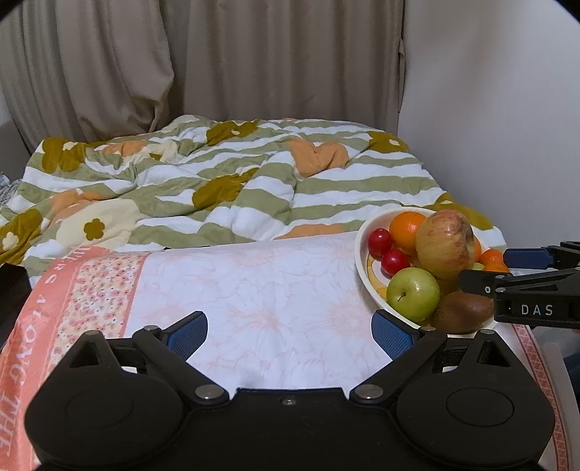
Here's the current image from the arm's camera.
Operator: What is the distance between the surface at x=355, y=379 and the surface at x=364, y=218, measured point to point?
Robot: The straight-line distance between the surface at x=355, y=379 and the surface at x=364, y=218 is 43.9 cm.
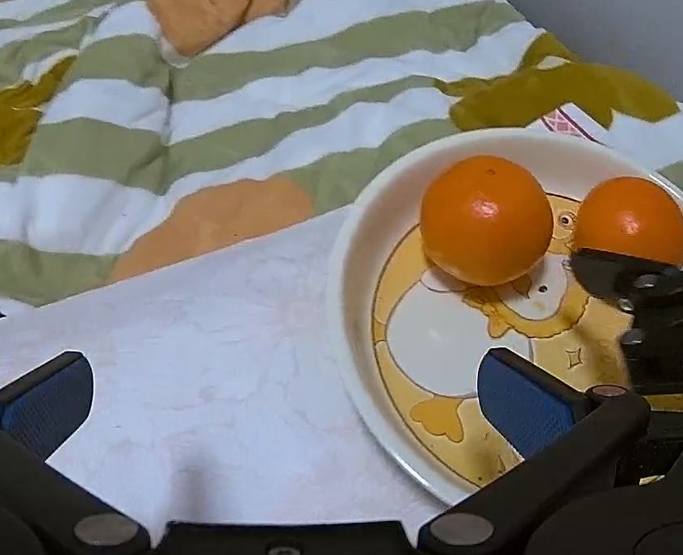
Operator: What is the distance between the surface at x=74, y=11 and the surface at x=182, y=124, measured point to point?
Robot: The straight-line distance between the surface at x=74, y=11 and the surface at x=182, y=124 is 29.6 cm.
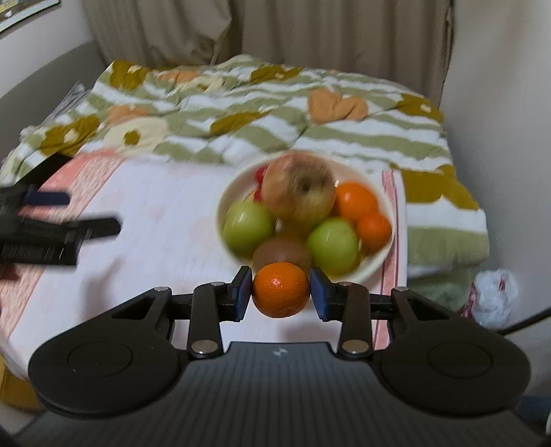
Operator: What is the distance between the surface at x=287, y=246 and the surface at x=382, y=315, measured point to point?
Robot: The straight-line distance between the surface at x=287, y=246 and the surface at x=382, y=315 is 13.2 cm.
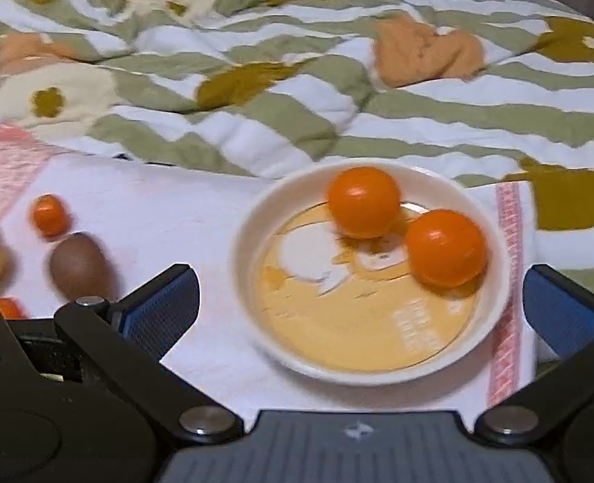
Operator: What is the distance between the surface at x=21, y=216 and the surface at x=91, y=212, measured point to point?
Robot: The straight-line distance between the surface at x=21, y=216 and the surface at x=91, y=212 is 7.9 cm.
